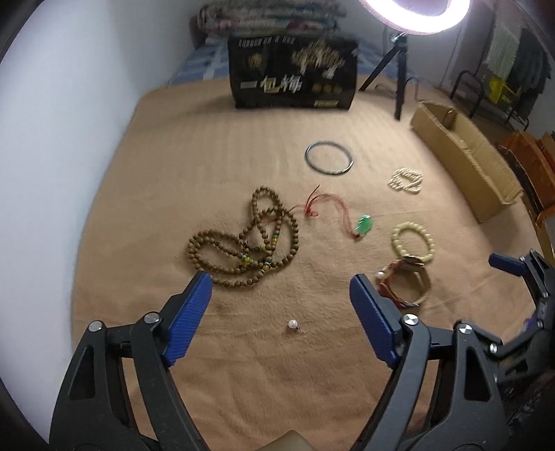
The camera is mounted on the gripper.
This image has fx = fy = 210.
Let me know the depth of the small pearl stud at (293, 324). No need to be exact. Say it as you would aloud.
seven inches
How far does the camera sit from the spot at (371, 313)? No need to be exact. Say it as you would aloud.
three inches
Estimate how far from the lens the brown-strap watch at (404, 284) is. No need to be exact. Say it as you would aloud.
eight inches
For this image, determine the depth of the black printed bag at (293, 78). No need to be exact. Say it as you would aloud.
thirteen inches
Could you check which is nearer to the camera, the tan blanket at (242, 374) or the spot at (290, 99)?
the tan blanket at (242, 374)
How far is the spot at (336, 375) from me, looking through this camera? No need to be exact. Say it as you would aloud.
six inches
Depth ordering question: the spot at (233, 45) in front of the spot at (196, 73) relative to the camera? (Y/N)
Y
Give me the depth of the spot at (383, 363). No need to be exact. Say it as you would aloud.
six inches
